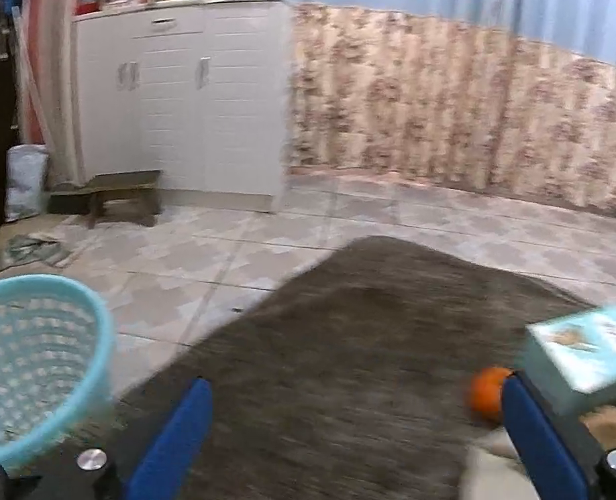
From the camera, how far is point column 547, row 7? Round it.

1.6 m.

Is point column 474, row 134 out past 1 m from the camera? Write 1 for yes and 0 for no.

1

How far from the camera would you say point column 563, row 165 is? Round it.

2.1 m.

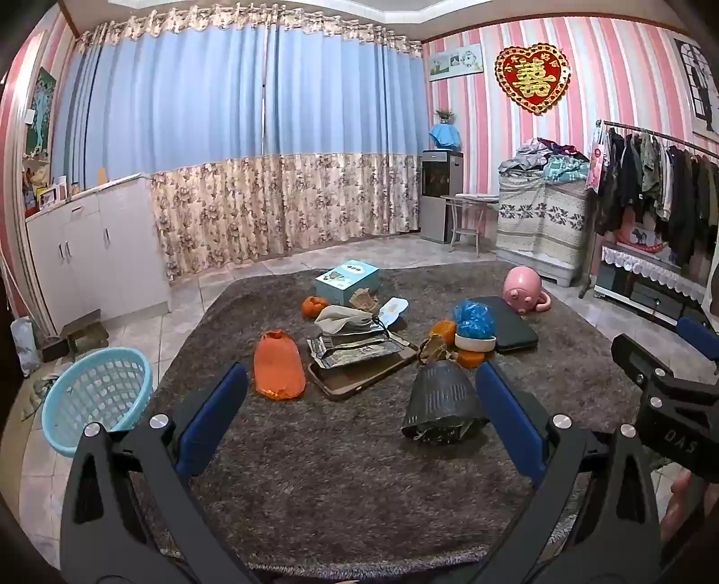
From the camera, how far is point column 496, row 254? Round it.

2.3 m.

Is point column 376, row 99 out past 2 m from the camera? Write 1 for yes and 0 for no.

1

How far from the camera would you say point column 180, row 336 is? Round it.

1.3 m.

